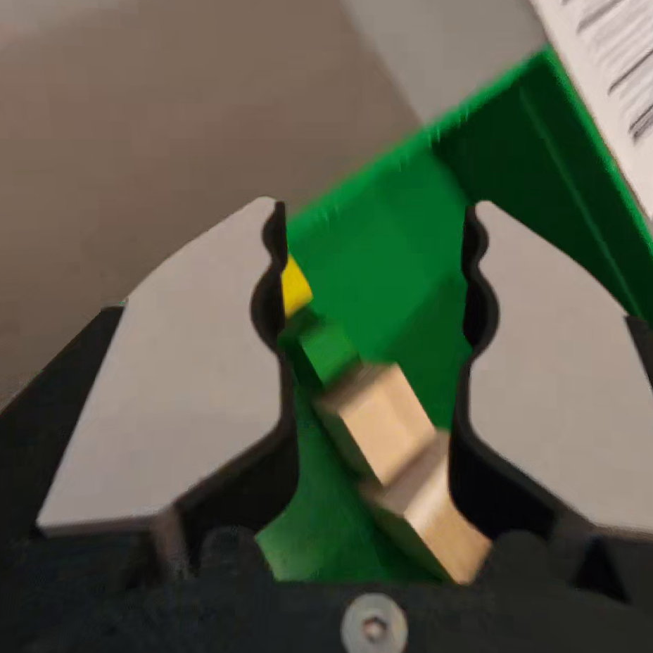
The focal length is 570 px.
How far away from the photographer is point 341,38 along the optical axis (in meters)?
0.321

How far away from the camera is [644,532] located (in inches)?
2.53

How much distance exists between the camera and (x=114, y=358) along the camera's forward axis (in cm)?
8.9

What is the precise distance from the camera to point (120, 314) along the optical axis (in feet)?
0.315

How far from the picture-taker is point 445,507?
11.40 inches

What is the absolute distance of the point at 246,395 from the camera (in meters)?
0.082

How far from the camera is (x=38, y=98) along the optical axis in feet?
0.841
